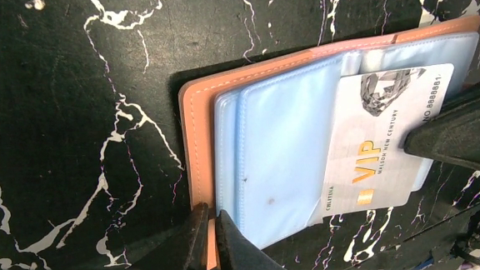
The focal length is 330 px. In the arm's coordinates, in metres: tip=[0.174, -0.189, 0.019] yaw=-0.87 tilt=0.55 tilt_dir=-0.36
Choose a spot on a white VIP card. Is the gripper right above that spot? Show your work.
White VIP card: pixel (369, 175)
Spot straight below the gripper: (205, 207)
Gap right in the picture ≈ 0.092 m
Gap up in the picture ≈ -0.002 m
Picture right, in the arm's axes = (cos(yaw), sin(yaw)) = (cos(-0.87), sin(-0.87)) = (0.645, -0.764)
Picture up, in the arm's axes = (-sin(yaw), cos(yaw)) = (0.764, 0.645)
Move = gap right · picture right + gap up · picture up = 0.092 · (0.645, -0.764) + (-0.002) · (0.764, 0.645) = (0.058, -0.072) m
New position = tip + move = (0.174, -0.189) + (0.058, -0.072) = (0.232, -0.261) m
Distance to move = √(0.058² + (-0.072)²) = 0.092 m
Lined up (within 0.02 m)? 0.092 ≥ 0.02, so no
